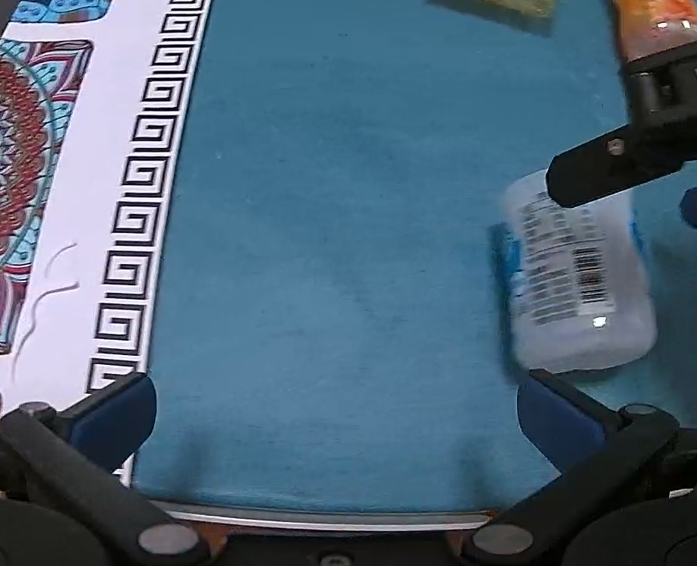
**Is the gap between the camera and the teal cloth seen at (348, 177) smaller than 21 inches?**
Yes.

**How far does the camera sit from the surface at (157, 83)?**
Around 278 millimetres.

